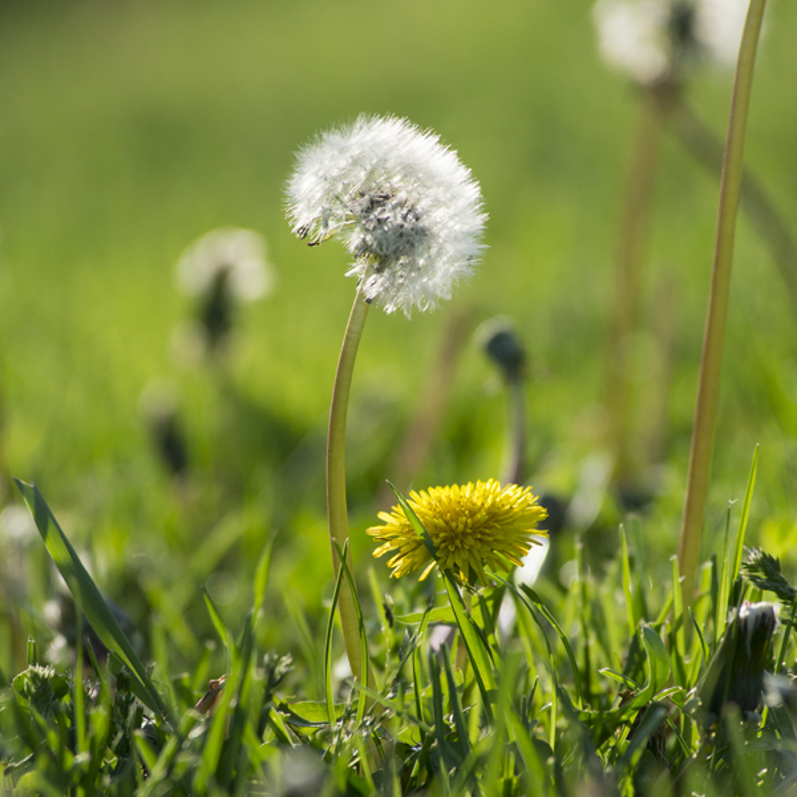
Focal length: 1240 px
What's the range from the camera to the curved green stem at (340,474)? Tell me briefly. Estimated at 23.3 centimetres.
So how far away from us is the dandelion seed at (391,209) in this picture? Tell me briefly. 22.7 centimetres or so.
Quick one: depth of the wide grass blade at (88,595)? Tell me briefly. Maybe 24.2 centimetres.
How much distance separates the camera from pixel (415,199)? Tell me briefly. The camera is 22.8 centimetres from pixel (415,199).
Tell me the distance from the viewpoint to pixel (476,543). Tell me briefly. Somewhere near 23.0 centimetres.
